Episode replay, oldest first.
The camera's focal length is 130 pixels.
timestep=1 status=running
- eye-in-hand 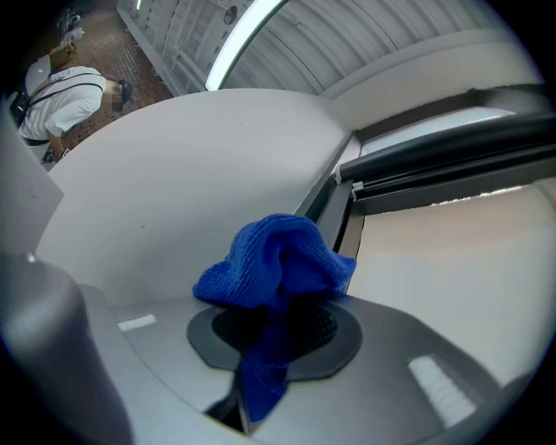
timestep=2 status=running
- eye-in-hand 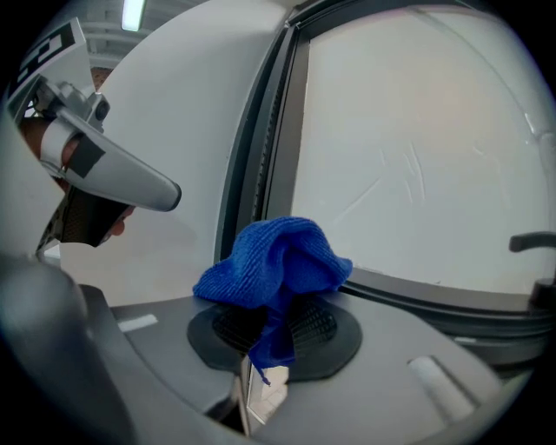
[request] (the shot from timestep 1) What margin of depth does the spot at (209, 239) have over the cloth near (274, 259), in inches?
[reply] around 3 inches
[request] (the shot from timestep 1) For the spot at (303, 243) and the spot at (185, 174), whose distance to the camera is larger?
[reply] the spot at (185, 174)
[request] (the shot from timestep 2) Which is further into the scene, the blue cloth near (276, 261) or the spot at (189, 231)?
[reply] the spot at (189, 231)
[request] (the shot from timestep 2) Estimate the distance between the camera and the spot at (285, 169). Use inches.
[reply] around 8 inches
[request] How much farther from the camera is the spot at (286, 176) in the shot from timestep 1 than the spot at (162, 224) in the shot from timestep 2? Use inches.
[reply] 3 inches
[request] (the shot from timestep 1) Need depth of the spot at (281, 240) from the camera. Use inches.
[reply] around 3 inches
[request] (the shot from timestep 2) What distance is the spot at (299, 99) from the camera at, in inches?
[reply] around 8 inches
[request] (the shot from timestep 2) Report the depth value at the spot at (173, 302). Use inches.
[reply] around 2 inches
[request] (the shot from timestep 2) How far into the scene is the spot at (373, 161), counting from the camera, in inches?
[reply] around 6 inches
